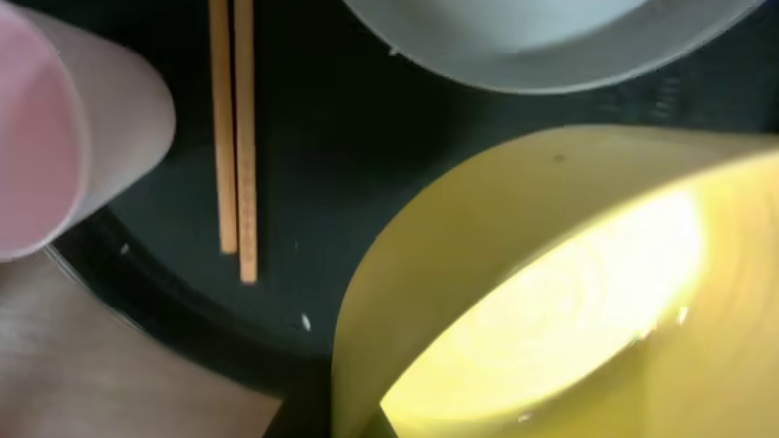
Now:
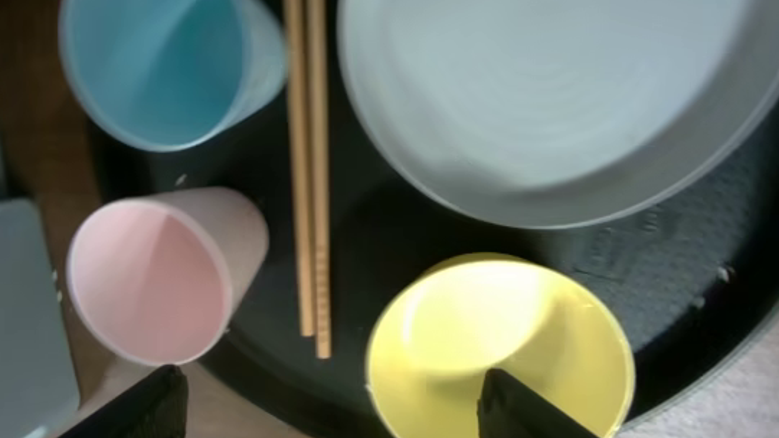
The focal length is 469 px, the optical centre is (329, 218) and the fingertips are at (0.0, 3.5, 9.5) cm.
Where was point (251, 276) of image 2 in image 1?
[150, 164]
